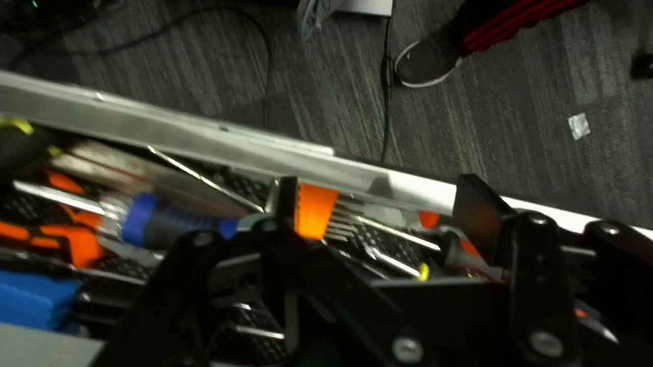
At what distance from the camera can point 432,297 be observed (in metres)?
0.090

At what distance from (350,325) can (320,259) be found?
0.079 ft

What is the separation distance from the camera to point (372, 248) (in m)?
0.251

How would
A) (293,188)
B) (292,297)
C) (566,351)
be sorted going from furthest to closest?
(293,188)
(292,297)
(566,351)

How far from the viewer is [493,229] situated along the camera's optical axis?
0.132 m

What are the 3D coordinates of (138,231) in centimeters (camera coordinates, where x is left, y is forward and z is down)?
(11.5, 22.9, 2.9)

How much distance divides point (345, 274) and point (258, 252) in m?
0.035

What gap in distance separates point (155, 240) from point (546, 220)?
0.208 m

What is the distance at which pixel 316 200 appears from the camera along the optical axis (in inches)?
9.40

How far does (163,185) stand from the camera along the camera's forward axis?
24.6 centimetres

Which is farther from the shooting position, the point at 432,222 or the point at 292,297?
the point at 432,222

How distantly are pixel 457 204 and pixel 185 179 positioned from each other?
0.563 feet

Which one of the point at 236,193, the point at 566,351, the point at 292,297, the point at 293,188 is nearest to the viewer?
the point at 566,351

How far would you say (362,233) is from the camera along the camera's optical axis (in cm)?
25.3

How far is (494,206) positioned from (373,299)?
7.7cm

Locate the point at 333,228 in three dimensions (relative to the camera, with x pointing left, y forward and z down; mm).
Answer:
(-4, 251, 29)

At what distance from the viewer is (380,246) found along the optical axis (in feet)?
0.836

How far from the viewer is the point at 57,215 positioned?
0.242 meters

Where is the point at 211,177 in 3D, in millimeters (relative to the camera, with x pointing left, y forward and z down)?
(77, 249, -5)

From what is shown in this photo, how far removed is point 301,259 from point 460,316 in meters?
0.039

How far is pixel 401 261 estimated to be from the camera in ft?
0.837

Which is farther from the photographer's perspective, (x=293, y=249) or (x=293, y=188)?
(x=293, y=188)

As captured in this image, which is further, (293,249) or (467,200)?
(467,200)
